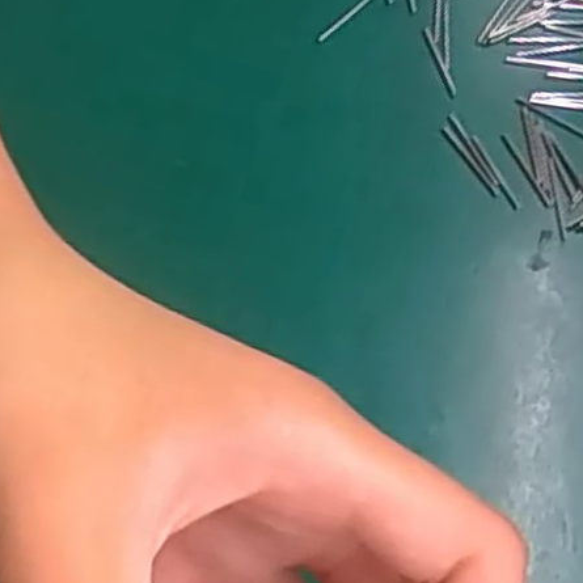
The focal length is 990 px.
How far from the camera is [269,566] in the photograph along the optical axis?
0.185 meters

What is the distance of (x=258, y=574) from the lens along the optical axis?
18.5 centimetres

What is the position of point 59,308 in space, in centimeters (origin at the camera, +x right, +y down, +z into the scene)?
(-3.9, 0.3, 16.7)

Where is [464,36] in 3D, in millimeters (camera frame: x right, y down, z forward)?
(50, -74, 281)

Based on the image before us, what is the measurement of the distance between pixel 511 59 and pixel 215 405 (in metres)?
0.165

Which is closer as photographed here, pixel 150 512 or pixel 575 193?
pixel 150 512

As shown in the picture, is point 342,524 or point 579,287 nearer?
point 342,524

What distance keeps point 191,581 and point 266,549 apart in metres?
0.016

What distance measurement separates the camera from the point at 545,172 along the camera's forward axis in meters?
0.264

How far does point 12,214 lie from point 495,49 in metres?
0.159

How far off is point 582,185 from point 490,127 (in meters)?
0.029

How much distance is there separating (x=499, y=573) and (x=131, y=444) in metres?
0.062

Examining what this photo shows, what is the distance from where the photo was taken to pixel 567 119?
271mm

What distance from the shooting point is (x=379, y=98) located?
0.273 m

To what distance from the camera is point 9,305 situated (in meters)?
0.163

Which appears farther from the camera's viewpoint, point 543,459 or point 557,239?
point 557,239

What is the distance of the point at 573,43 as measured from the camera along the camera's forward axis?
0.282 metres

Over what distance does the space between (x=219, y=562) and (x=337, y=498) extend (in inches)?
1.41

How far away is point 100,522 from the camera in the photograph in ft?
0.473

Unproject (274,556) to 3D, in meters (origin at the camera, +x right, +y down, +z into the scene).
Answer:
(-0.003, 0.047, 0.183)

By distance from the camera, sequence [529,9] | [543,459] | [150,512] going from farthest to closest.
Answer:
[529,9] → [543,459] → [150,512]

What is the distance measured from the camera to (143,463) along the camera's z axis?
155 mm

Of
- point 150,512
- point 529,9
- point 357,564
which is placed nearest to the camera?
point 150,512
